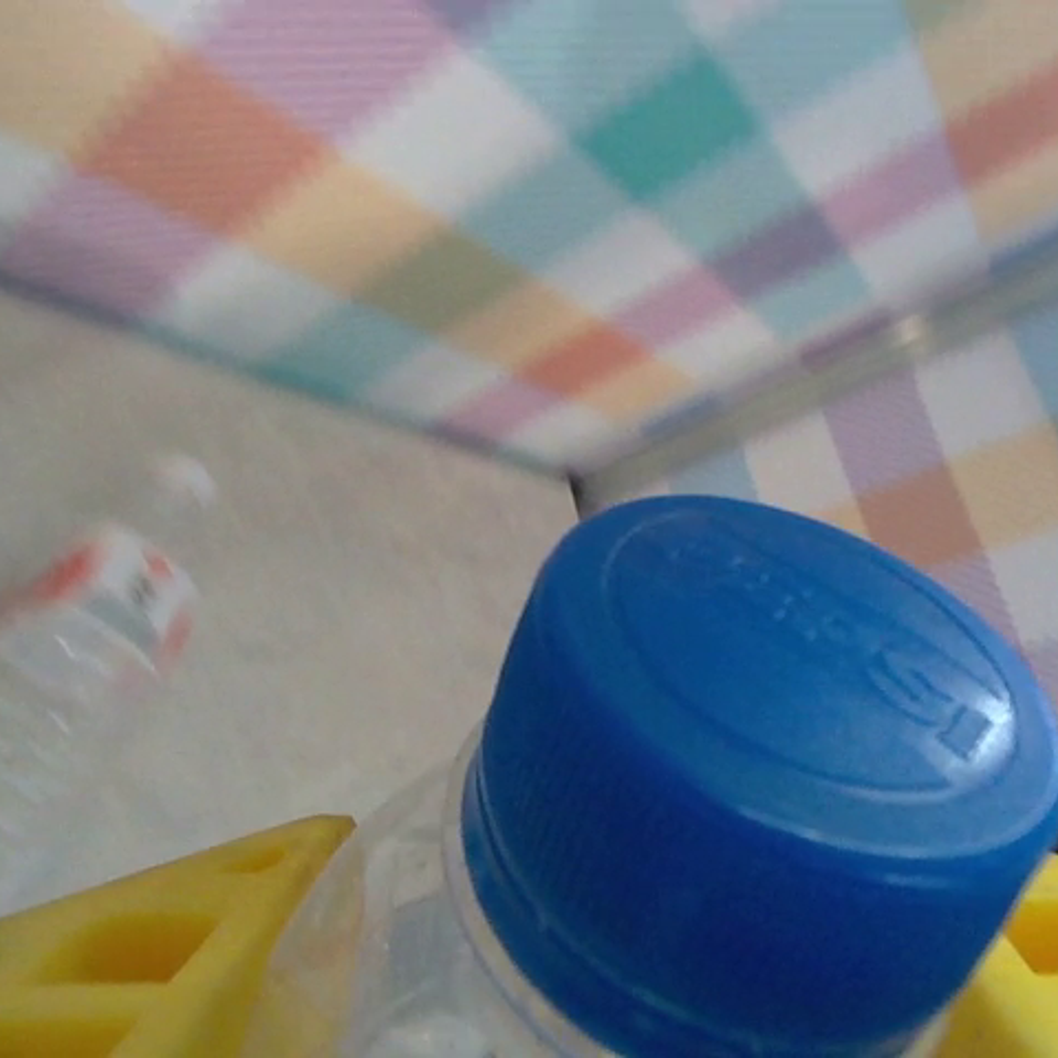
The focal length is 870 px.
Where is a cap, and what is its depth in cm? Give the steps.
Location: (774, 750)
Edge pixels: (509, 648), (985, 950)
Apparent size = sqrt((985 - 509)^2 + (950 - 648)^2) = 564 px
Actual size ≈ 3.7 cm
Depth = focal length * actual size / apparent size = 870 * 3.7 / 564 = 5.7 cm
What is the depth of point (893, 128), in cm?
53.6
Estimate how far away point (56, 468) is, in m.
0.43
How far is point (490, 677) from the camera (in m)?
0.66
